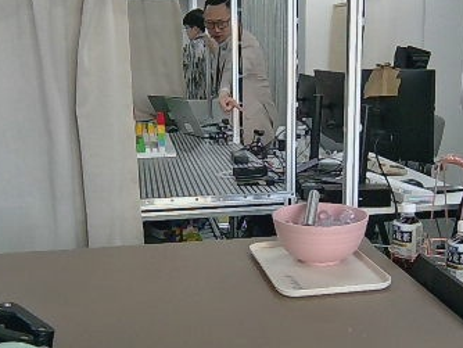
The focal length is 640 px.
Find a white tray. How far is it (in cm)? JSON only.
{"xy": [355, 275], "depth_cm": 124.2}
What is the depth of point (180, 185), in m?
2.363
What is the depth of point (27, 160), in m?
2.000
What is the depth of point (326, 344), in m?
0.966
